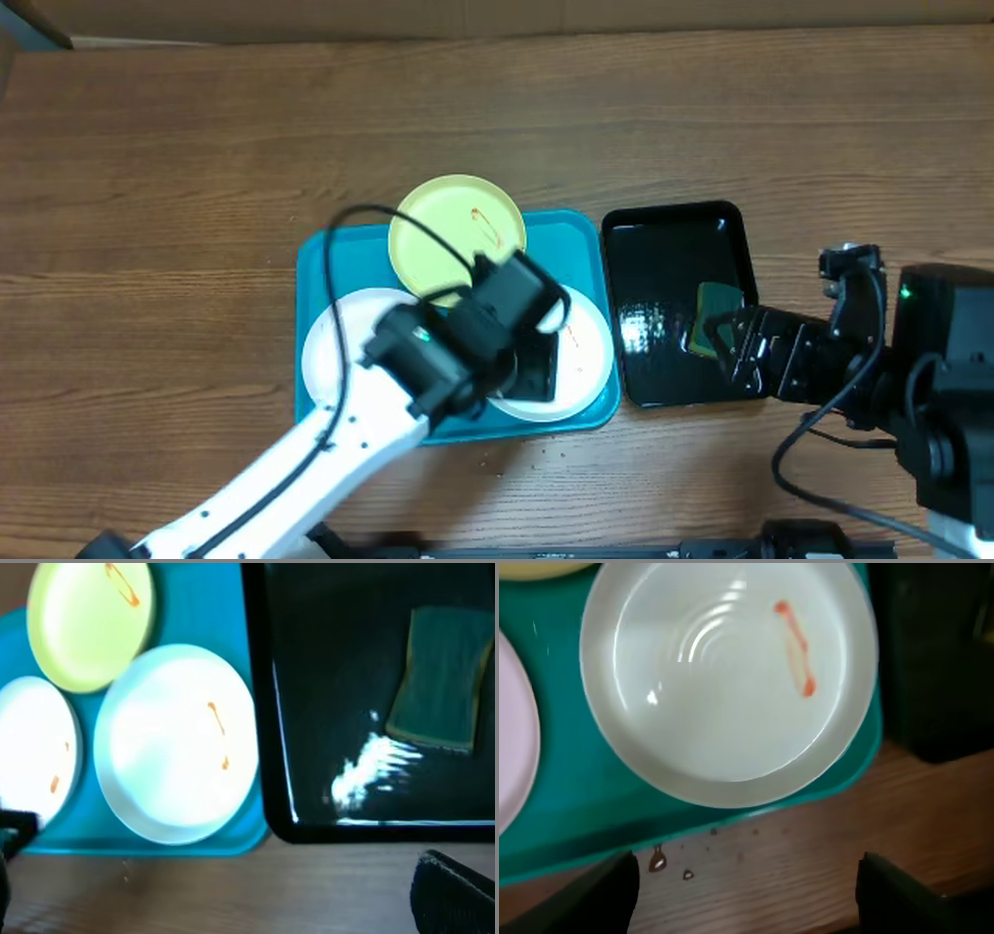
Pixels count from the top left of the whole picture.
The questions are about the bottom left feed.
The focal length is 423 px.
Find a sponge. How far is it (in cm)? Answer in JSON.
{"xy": [446, 673], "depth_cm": 28.9}
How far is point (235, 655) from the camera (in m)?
0.392
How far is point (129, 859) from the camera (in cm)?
43.2
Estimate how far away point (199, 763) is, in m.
0.395
